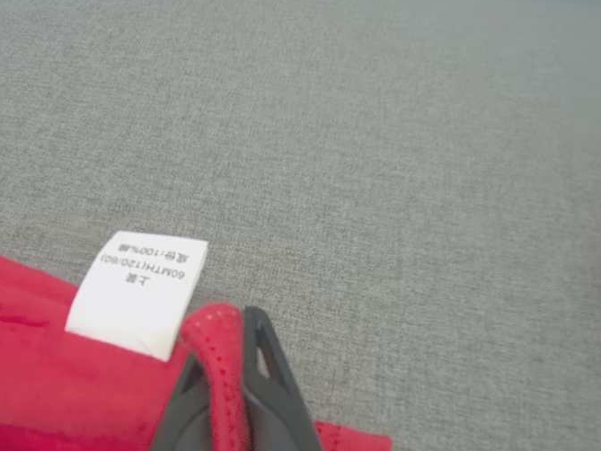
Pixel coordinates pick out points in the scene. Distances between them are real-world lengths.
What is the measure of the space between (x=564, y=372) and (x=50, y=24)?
0.279 meters

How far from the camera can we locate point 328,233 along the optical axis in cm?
16.1

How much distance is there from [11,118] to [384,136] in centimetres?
16.0

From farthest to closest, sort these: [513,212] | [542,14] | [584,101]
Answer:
[542,14]
[584,101]
[513,212]

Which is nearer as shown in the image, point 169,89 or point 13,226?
point 13,226

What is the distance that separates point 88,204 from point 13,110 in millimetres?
71

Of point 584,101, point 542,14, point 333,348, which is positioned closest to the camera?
point 333,348

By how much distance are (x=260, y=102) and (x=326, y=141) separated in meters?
0.036

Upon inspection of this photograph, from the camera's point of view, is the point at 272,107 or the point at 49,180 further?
the point at 272,107

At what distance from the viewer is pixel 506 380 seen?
13.8 cm

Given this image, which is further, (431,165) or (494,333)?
(431,165)

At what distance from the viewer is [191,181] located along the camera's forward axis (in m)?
0.169

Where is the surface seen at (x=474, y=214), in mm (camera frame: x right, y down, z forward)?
(62, -3, 173)

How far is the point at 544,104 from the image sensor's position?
21.4cm

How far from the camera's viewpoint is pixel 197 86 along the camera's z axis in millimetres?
204

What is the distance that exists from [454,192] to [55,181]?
15.2 cm

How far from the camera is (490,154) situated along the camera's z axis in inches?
7.53

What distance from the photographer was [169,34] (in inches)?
9.09

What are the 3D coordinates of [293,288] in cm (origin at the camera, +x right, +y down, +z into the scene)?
(-0.3, 2.1, 14.6)

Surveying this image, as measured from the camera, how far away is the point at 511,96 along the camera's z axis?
216mm

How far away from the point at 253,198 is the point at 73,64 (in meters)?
0.123

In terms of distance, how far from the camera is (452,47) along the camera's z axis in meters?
0.239

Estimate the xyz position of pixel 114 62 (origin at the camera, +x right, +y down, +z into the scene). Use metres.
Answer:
(-0.090, -0.079, 0.212)
